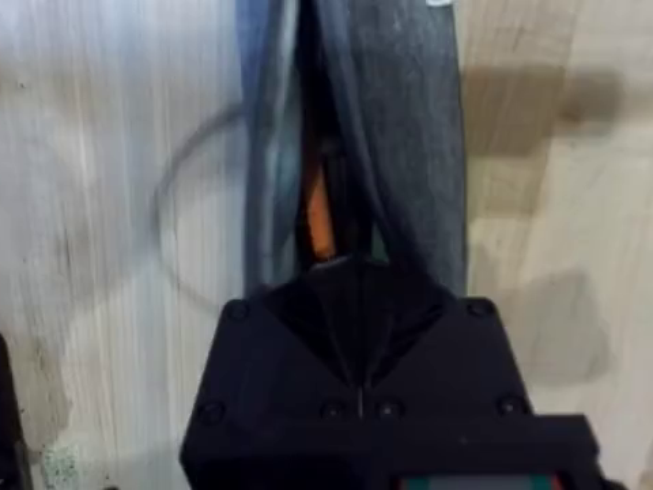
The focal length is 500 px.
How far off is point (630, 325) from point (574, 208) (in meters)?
0.073

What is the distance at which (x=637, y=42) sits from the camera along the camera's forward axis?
0.682ft

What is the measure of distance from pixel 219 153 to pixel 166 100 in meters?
0.035

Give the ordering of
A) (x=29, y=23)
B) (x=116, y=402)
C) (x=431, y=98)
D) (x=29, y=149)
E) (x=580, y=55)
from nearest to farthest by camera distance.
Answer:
(x=431, y=98), (x=580, y=55), (x=29, y=23), (x=29, y=149), (x=116, y=402)

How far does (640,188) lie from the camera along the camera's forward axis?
22.8 cm

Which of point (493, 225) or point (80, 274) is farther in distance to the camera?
point (80, 274)

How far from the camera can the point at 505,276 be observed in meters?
0.251

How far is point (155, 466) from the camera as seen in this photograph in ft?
1.074

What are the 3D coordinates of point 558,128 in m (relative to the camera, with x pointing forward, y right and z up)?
(0.224, 0.108, 0.054)

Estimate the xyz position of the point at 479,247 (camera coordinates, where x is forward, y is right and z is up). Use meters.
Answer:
(0.248, 0.078, -0.001)

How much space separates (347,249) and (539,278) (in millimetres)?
106

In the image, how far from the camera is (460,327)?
0.446ft

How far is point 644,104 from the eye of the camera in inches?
8.49

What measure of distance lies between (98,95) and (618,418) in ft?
1.061

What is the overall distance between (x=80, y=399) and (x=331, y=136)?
9.25 inches

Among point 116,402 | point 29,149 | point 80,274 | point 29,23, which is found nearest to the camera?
point 29,23

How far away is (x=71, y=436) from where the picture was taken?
12.89 inches

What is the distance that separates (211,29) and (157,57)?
0.030m

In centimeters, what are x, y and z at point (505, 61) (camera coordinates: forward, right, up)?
(21.8, 8.0, 8.2)

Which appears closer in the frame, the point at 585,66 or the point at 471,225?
the point at 585,66

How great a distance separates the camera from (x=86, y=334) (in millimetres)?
298

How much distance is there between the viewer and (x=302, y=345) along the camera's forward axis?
0.133 metres
